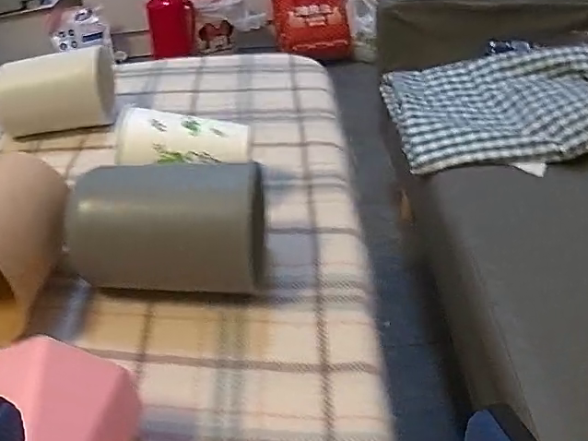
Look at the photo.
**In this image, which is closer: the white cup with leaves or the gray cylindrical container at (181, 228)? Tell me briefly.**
The gray cylindrical container is nearer.

